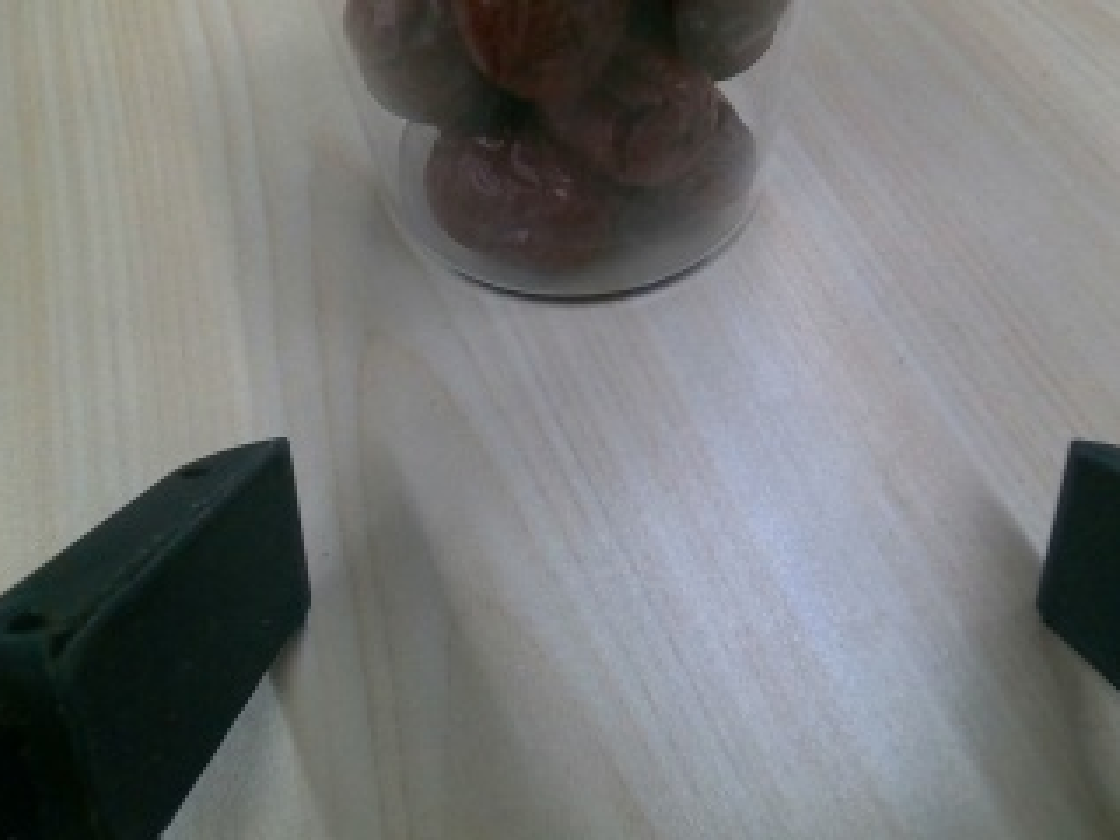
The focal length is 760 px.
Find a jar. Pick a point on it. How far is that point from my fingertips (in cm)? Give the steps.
Where the fingertips would meet: pixel (663, 477), depth ≈ 11.2 cm
Jar: pixel (565, 117), depth ≈ 9.3 cm
Forward = object depth - fingertip depth = 9.3 - 11.2 = -1.9 cm
Right of the fingertips ≈ -1.4 cm
Down from the fingertips ≈ -4.6 cm
Straight-line distance = √(forward² + right² + down²) = √((-1.9)² + (-1.4)² + (-4.6)²) = 5.2 cm
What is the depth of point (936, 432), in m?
0.107
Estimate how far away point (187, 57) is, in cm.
14.3
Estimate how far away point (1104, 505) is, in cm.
7.5
